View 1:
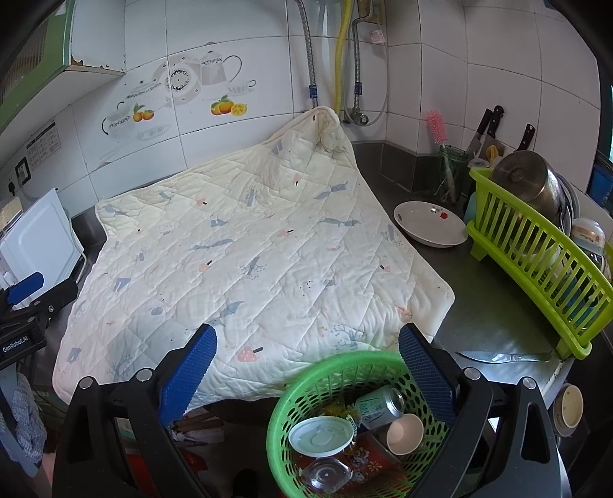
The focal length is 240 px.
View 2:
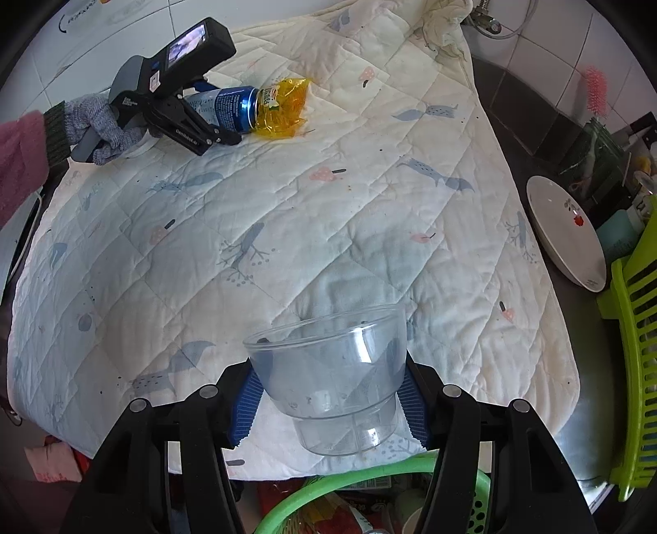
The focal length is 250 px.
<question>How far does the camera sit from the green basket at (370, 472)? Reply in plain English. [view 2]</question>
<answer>0.164 m or so.</answer>
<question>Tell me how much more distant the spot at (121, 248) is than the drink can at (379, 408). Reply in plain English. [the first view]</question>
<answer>I'd say 0.206 m.</answer>
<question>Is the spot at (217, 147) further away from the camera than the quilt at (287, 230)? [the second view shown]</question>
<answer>yes</answer>
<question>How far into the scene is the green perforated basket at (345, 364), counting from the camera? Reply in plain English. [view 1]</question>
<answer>0.321 m, roughly.</answer>
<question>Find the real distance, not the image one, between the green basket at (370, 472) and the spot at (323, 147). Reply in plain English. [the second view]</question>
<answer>Roughly 0.330 m.</answer>
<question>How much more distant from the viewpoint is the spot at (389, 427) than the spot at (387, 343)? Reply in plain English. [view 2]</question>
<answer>The spot at (389, 427) sits 0.021 m further back.</answer>
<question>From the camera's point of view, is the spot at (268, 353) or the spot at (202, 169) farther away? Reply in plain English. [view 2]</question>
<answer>Probably the spot at (202, 169).</answer>
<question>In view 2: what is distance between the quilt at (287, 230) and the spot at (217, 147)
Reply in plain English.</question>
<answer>0.169 m or so.</answer>
